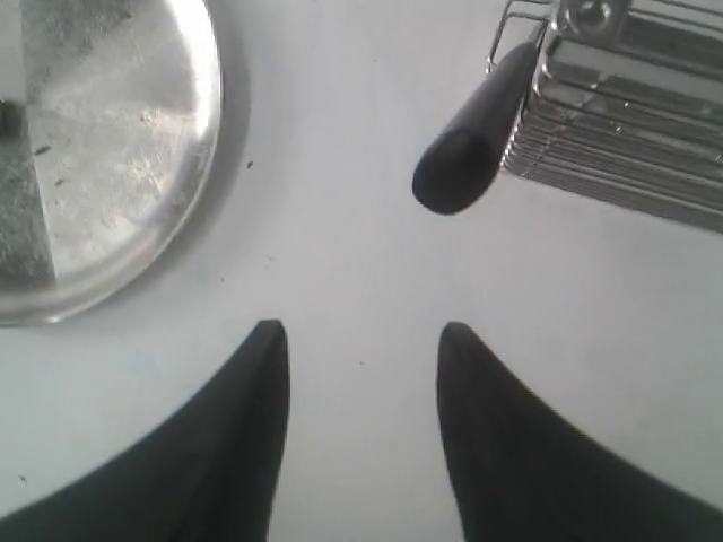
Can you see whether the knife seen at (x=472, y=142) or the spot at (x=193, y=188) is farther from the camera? the spot at (x=193, y=188)
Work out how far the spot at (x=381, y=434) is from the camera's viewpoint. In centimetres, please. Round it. 31 centimetres
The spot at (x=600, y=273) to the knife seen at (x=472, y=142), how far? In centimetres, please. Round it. 23 centimetres
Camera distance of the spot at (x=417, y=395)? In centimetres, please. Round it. 31 centimetres
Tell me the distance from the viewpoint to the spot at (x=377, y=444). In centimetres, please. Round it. 31 centimetres
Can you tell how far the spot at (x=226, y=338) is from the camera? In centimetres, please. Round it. 33 centimetres
